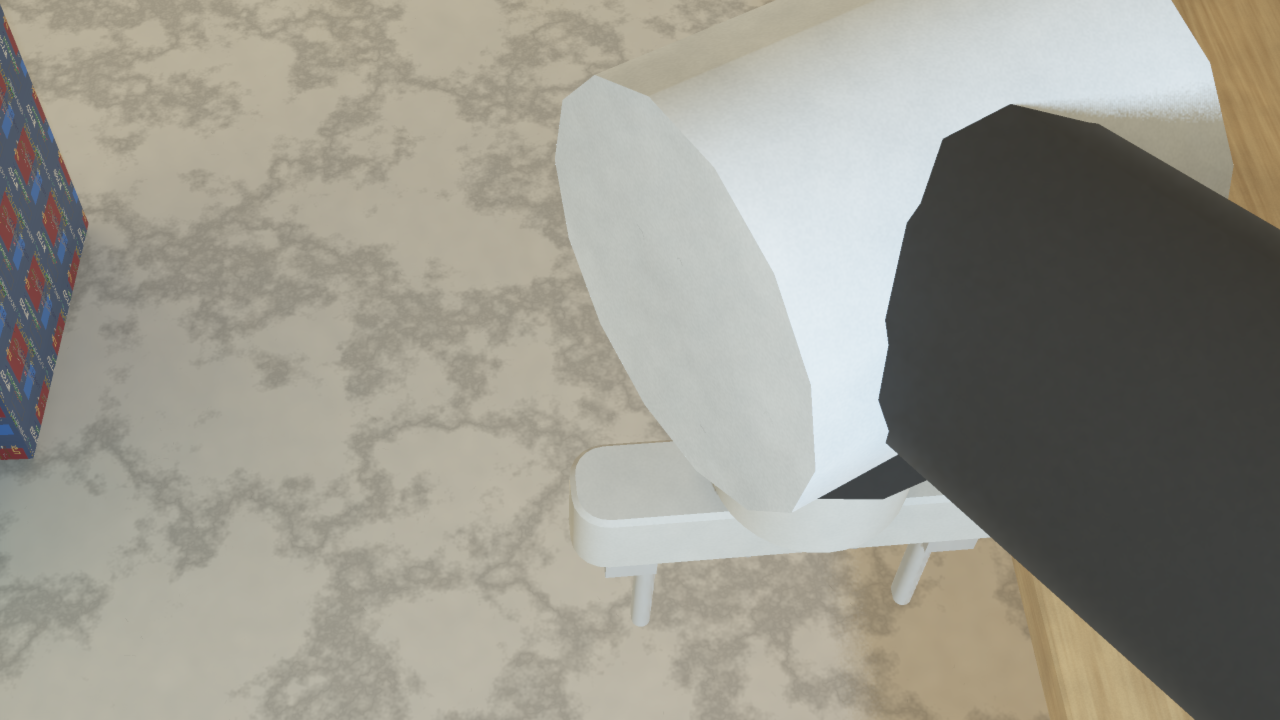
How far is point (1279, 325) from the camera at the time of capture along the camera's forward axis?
10.21 inches

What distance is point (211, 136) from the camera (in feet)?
6.121

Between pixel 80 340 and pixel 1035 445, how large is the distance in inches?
60.84

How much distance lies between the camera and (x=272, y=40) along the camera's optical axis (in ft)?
6.488

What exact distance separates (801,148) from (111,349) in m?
1.483

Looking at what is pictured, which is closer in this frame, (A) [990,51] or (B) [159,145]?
(A) [990,51]

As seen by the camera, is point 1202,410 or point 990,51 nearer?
point 1202,410

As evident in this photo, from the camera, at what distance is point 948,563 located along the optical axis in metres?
1.491

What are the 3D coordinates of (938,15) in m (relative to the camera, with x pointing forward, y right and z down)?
(0.326, 0.063, -0.073)

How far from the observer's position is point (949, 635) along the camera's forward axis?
1.442 metres

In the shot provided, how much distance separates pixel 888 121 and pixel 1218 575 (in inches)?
4.40

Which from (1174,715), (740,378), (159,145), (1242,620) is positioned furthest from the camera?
(159,145)

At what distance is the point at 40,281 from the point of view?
1.604 m

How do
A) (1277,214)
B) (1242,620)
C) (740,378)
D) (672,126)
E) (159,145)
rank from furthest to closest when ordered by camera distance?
(159,145) > (1277,214) > (740,378) > (672,126) > (1242,620)

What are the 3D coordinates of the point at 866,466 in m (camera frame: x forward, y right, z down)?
(0.340, 0.050, 0.024)

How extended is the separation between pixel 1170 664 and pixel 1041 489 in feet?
0.122

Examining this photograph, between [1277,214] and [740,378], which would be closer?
[740,378]

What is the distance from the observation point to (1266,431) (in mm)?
249

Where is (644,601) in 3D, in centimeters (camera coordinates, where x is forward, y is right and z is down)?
(51.5, 0.2, 8.1)

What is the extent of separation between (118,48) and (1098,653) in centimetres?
161.2

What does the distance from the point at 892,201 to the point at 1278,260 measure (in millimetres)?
72

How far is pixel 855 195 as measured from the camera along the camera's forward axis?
0.303m

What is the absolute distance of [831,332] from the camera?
0.989 ft
